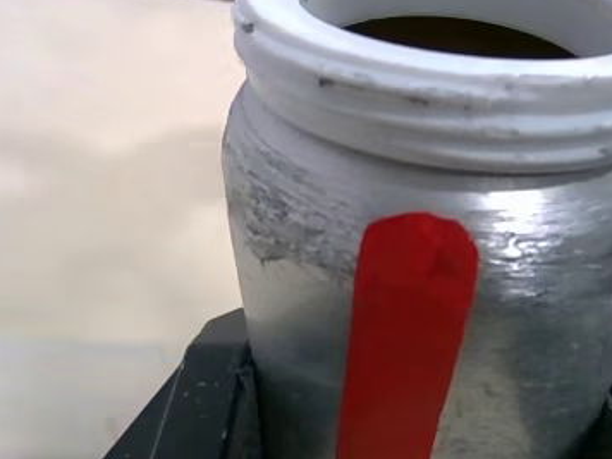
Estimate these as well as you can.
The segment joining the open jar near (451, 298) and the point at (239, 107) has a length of 0.028 m.
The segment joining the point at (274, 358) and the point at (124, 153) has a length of 0.362 m.
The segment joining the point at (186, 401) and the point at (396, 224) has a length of 0.030 m.
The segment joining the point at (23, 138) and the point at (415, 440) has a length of 0.408 m.
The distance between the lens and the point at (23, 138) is 0.422 m.
